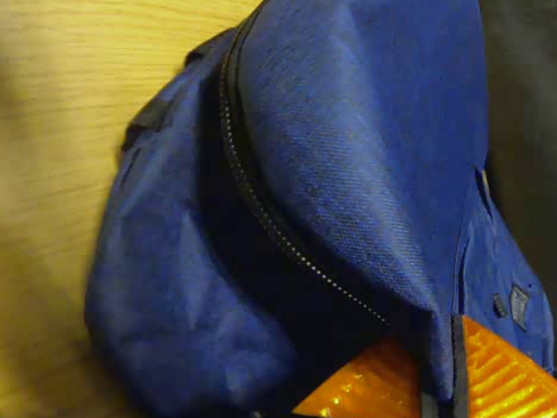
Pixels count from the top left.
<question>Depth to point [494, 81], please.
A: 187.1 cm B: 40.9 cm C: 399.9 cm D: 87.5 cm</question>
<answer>B</answer>
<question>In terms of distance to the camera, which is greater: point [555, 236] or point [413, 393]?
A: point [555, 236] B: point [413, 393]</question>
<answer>A</answer>
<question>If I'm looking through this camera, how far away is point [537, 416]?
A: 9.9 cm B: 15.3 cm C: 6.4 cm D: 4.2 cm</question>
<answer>C</answer>
